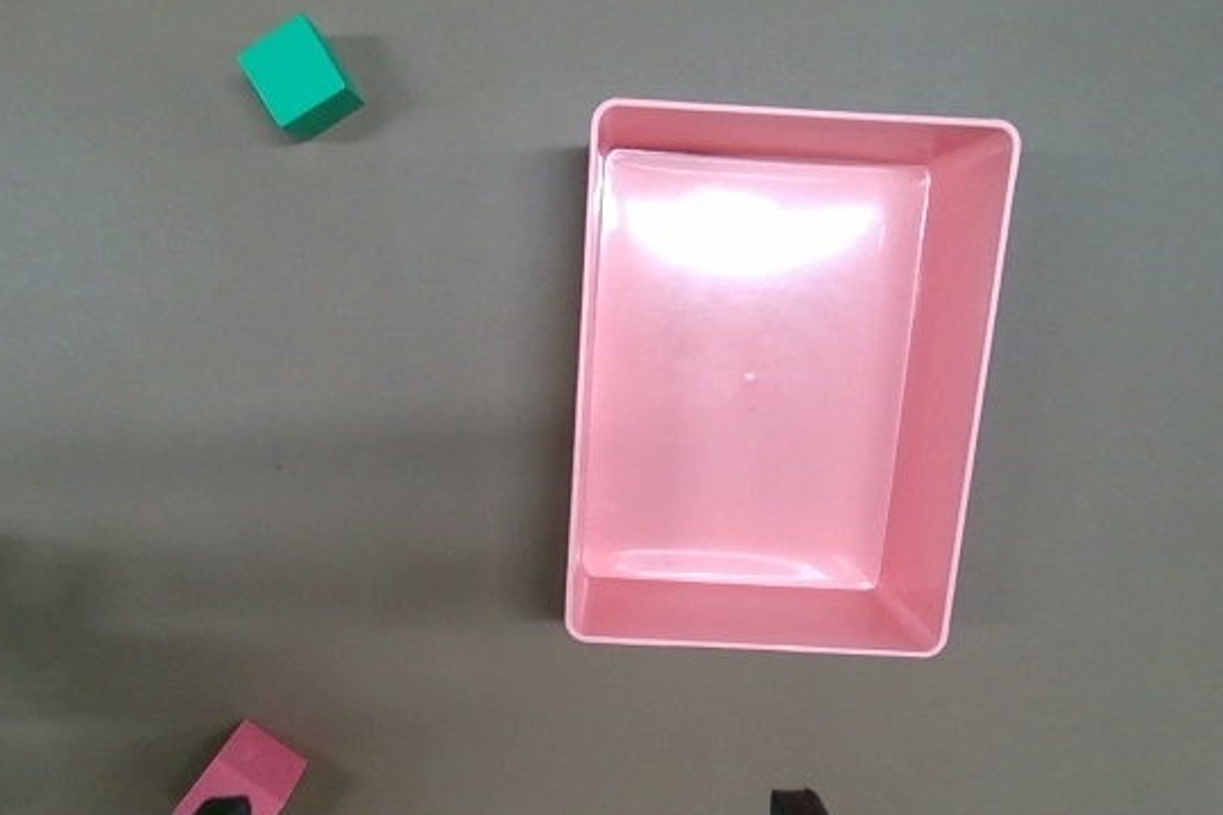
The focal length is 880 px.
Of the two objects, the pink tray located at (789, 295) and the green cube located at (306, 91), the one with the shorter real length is the green cube.
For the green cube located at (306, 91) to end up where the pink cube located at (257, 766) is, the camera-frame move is 6.2 centimeters to the left, 44.0 centimeters down and 8.7 centimeters forward.
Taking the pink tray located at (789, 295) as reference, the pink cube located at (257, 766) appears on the left side in the photo.
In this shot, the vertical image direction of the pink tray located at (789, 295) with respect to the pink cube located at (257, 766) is up.
